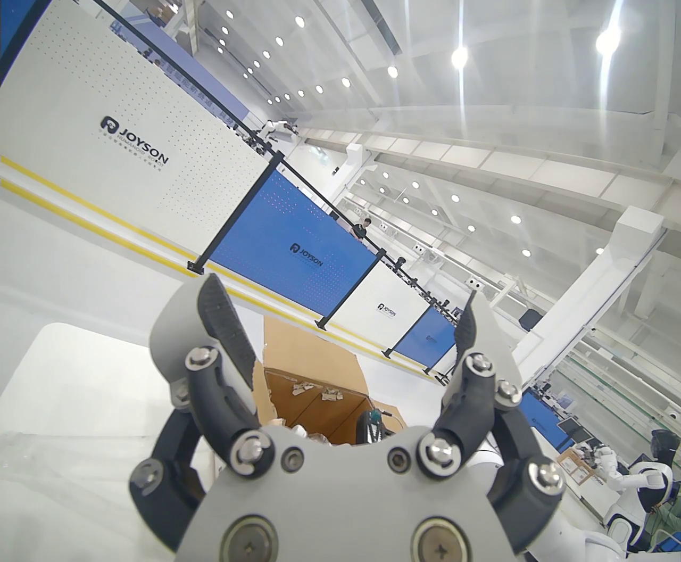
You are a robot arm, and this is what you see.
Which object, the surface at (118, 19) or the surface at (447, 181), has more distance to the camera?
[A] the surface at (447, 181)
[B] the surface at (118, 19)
[A] the surface at (447, 181)
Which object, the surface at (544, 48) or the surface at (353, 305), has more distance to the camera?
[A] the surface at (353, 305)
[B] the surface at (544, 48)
[B] the surface at (544, 48)
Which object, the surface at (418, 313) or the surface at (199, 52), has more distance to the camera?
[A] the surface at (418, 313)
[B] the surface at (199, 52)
[B] the surface at (199, 52)
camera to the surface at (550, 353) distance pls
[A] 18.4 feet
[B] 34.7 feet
[A] 18.4 feet
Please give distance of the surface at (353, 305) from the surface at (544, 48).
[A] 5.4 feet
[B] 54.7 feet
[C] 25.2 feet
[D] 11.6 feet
[C] 25.2 feet
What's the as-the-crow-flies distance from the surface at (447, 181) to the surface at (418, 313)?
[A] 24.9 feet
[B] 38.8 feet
[A] 24.9 feet
